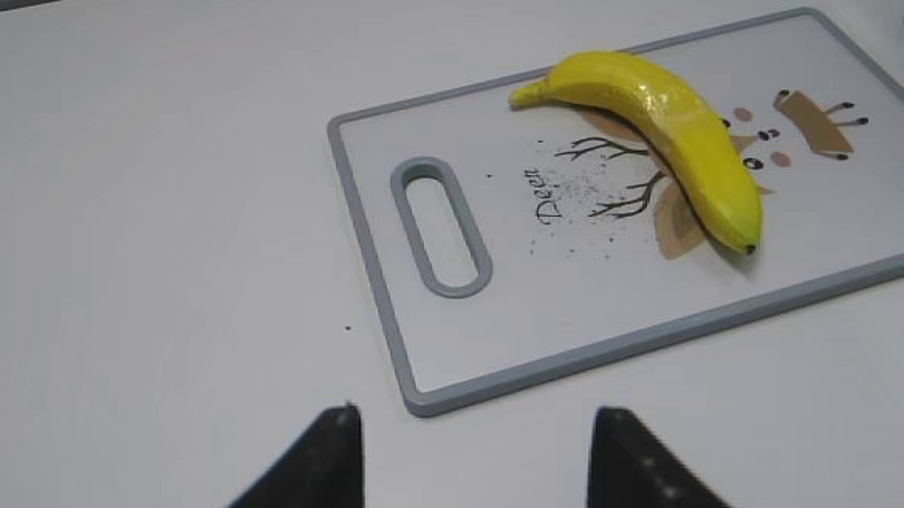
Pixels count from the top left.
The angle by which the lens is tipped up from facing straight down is 39 degrees.
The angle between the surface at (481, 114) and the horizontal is 1 degree.
